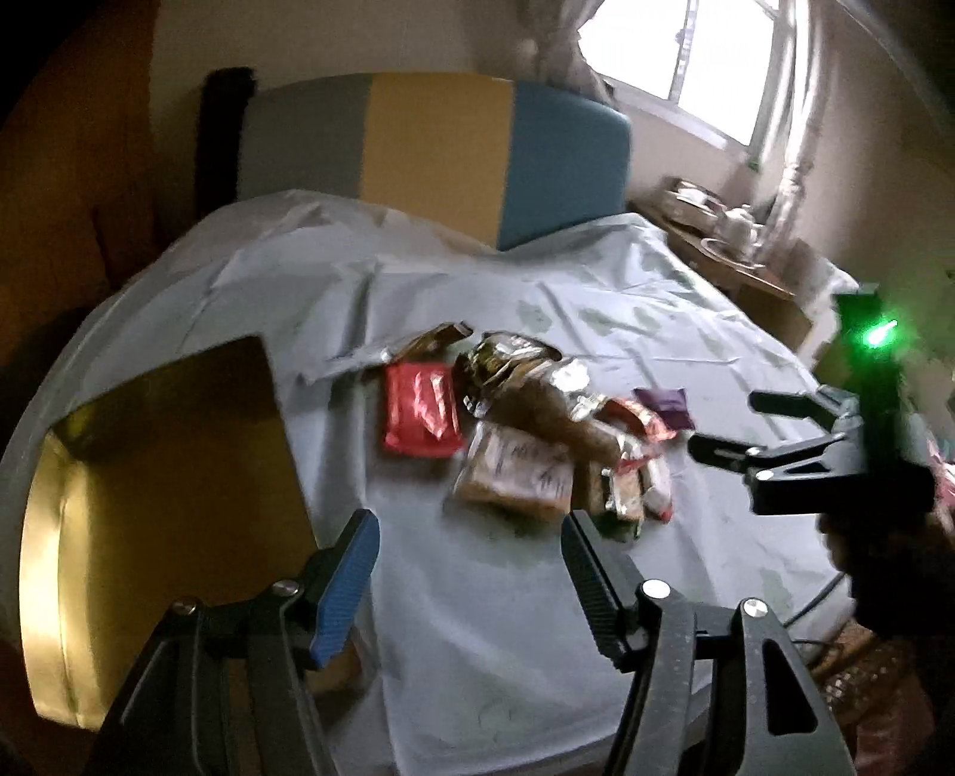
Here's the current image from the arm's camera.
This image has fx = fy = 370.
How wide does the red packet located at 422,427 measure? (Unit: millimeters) 55
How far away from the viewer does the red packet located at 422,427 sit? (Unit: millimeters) 277
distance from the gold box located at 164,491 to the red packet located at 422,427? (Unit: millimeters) 223
